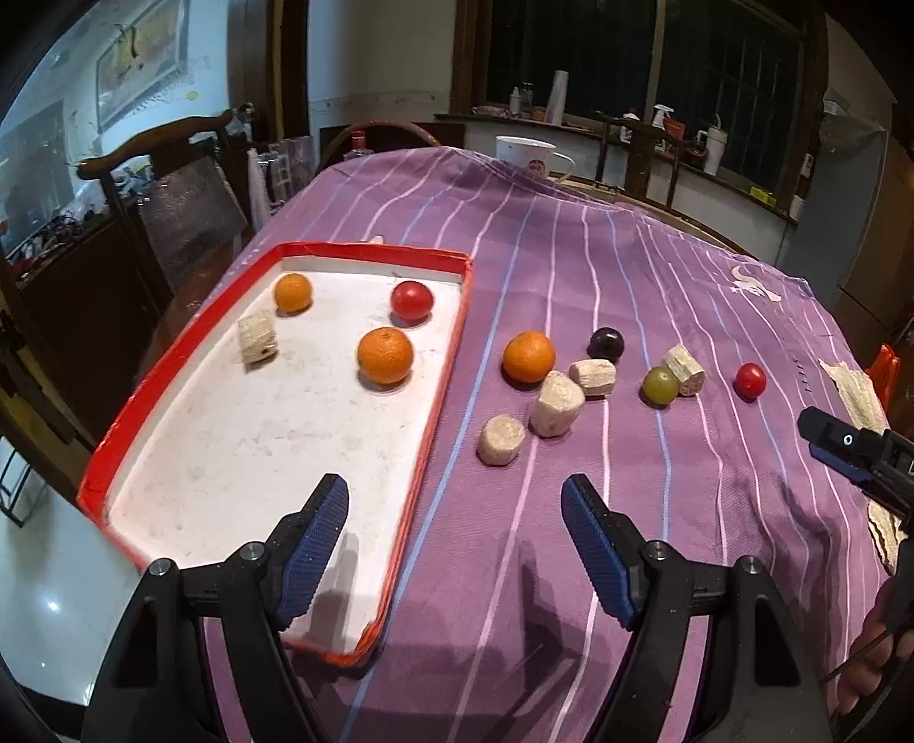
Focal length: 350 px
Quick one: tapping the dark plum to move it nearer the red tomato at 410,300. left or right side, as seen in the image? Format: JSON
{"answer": "right"}
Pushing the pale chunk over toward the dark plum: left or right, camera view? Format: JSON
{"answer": "right"}
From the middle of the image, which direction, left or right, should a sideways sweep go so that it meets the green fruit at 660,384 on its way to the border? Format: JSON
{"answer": "right"}
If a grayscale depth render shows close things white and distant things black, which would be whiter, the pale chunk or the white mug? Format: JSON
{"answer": "the pale chunk"}
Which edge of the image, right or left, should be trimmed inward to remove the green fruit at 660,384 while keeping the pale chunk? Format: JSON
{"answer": "right"}
